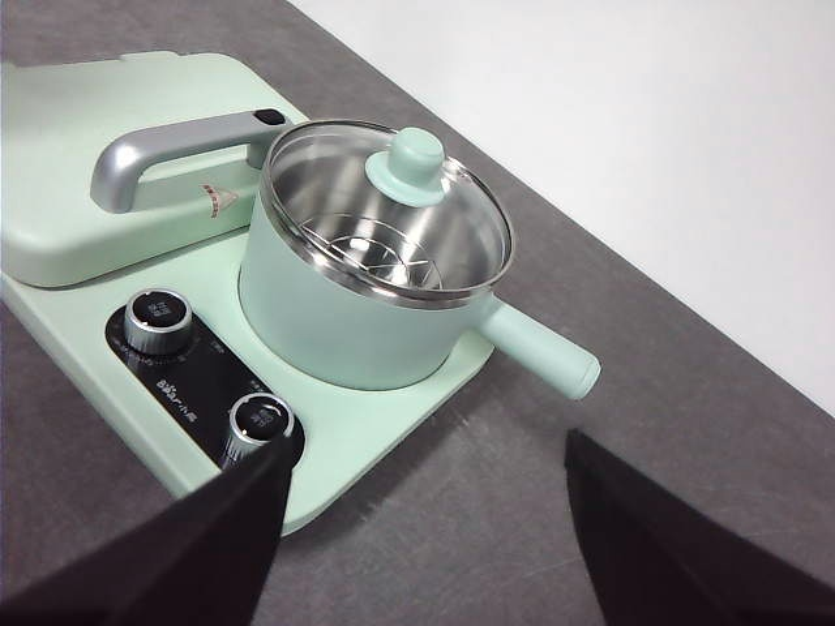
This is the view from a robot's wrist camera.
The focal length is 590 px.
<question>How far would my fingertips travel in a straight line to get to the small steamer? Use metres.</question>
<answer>I estimate 0.198 meters.</answer>
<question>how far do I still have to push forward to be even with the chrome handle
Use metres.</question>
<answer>That'd be 0.242 meters.</answer>
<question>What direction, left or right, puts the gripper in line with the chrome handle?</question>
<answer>Pretty sure it's left.</answer>
